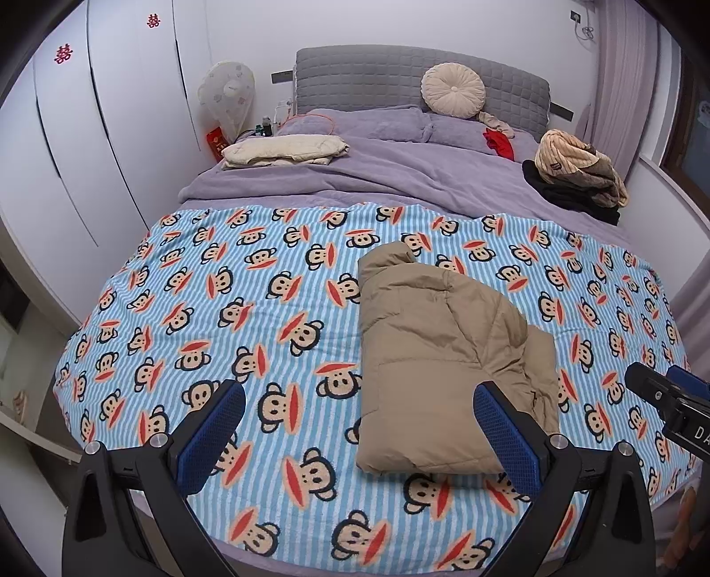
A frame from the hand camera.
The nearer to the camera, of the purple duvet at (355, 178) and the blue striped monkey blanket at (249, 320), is the blue striped monkey blanket.
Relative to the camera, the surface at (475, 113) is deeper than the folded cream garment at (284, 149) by 34 cm.
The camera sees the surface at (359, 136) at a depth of 109 cm.
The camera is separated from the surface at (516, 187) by 75 cm.
